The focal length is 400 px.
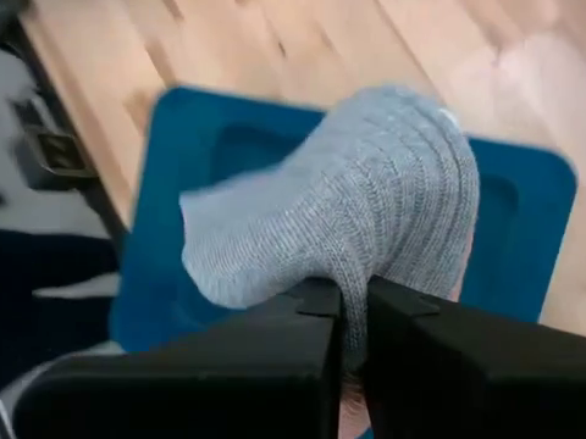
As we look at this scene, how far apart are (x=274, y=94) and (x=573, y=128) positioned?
0.689ft

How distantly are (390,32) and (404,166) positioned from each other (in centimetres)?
21.1

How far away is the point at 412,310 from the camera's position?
68mm

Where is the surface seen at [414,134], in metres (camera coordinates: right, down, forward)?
(0.037, -0.026, 0.119)

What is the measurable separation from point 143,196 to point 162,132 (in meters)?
0.046

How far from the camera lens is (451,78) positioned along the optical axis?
271 mm

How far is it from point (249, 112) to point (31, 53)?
251 millimetres

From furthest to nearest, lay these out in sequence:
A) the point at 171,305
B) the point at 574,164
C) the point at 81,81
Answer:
the point at 81,81 → the point at 171,305 → the point at 574,164

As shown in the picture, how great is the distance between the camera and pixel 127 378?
3.6 centimetres

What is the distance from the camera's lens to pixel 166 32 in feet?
1.124

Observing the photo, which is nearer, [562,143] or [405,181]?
[405,181]

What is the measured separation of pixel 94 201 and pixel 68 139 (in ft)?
0.193

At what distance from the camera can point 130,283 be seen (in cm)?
28.5

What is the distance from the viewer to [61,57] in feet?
1.244

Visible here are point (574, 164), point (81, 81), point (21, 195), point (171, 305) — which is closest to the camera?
point (574, 164)

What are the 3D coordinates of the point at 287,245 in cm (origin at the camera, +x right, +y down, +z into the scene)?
(-0.1, 0.7, 10.5)

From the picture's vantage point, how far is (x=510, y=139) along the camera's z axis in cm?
26.1

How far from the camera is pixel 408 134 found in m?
0.119

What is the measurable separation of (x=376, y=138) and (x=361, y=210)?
0.024 metres

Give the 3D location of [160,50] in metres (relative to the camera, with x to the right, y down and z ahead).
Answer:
(-0.114, -0.146, 0.345)

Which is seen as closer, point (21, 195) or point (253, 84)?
point (253, 84)

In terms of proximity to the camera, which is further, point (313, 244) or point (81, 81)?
point (81, 81)

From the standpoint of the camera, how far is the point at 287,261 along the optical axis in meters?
0.105
